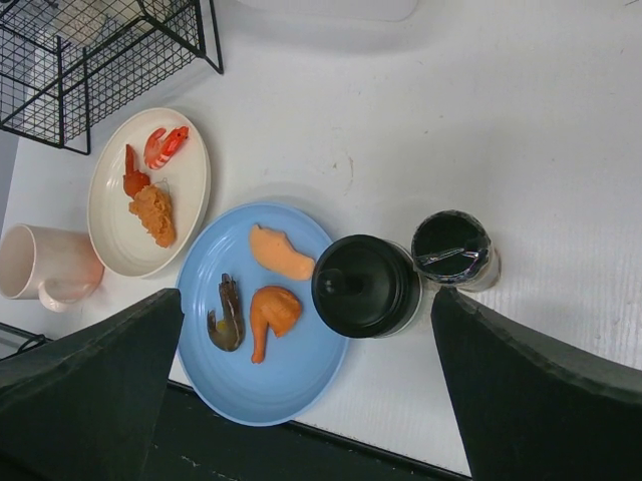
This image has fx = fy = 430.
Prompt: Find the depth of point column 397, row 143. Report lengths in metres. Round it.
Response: 0.38 m.

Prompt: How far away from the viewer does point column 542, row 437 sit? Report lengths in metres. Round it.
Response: It's 0.08 m away.

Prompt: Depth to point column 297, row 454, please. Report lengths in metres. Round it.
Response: It's roughly 0.38 m from the lens.

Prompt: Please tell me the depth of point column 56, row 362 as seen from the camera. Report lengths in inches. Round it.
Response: It's roughly 3 in from the lens.

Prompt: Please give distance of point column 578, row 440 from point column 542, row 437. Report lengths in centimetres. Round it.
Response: About 1 cm, straight-line.

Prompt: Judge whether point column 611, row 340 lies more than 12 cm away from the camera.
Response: Yes

